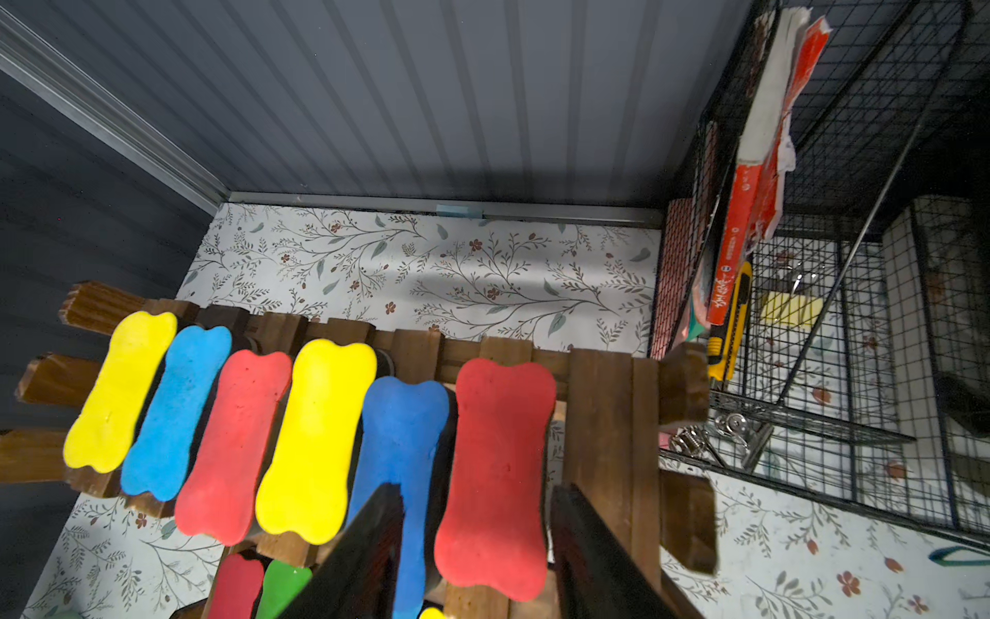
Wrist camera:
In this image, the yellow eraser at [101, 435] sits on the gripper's left.
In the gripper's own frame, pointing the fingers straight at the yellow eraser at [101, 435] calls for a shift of 17.8 centimetres left and 3.7 centimetres down.
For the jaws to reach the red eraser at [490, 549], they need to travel 0.3 centimetres right, 3.0 centimetres down and 0.5 centimetres forward.
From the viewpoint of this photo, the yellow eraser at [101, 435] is 16.3 centimetres away.
